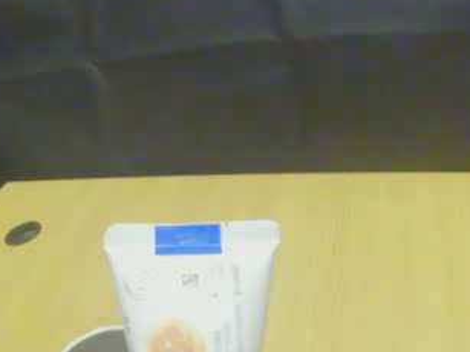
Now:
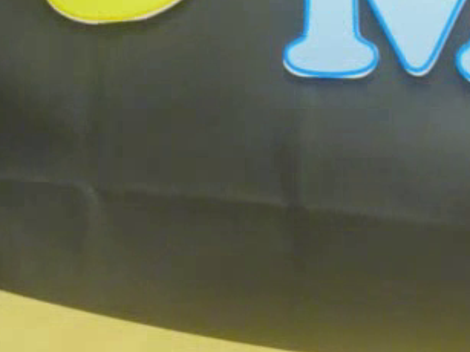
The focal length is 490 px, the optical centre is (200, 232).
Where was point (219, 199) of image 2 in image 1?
[216, 51]
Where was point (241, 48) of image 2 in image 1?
out of view
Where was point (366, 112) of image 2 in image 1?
out of view
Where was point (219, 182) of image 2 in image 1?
[212, 35]
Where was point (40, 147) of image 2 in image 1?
[36, 43]
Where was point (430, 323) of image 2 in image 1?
[443, 136]
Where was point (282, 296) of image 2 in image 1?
[298, 131]
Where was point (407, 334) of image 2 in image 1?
[424, 150]
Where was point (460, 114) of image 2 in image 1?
out of view
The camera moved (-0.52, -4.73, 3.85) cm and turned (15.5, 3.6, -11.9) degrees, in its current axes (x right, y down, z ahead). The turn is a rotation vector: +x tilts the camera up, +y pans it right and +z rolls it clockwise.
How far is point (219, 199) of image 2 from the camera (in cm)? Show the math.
Same point in image 1: (216, 51)
Lens distortion: too large to triangulate
Estimated depth: about 64.6 cm
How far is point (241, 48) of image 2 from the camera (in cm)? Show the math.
Same point in image 1: out of view, so can't triangulate
Estimated depth: about 58.4 cm
